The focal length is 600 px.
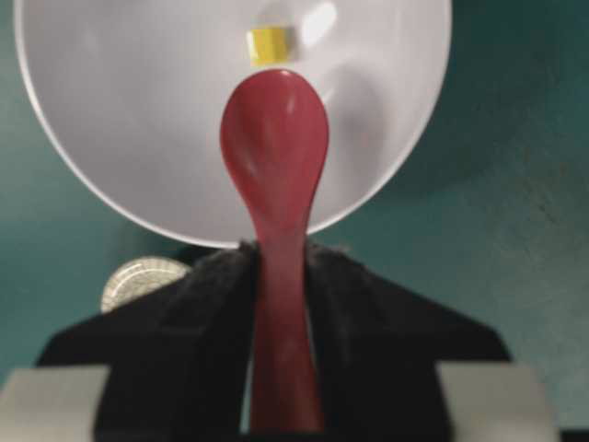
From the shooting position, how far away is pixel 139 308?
0.098 metres

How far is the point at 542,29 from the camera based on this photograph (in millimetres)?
243

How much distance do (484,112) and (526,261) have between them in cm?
7.2

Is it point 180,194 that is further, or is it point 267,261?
point 180,194

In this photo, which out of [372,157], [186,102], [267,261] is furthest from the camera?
[186,102]

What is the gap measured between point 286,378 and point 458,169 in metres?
0.159

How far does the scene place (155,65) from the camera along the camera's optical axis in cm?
24.9

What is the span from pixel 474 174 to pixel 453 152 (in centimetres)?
1.4

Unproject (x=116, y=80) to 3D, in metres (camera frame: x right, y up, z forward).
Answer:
(-0.070, 0.060, 0.241)

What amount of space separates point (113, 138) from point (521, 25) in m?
0.171

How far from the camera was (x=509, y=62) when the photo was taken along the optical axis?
248mm

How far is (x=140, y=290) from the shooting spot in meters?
0.285

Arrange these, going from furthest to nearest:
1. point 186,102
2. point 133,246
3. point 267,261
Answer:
point 133,246, point 186,102, point 267,261

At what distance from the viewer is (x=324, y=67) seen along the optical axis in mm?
245

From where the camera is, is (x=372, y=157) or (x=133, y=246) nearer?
(x=372, y=157)

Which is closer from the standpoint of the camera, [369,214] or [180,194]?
[180,194]

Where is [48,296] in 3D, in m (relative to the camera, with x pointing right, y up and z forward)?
(-0.128, -0.036, 0.316)

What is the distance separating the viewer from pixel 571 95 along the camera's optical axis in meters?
0.248

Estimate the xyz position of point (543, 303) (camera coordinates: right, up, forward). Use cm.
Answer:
(11.8, -3.4, 27.8)

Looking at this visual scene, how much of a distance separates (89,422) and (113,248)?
9.59 inches

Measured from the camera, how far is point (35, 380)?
2.90 inches

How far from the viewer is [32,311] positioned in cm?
32.1
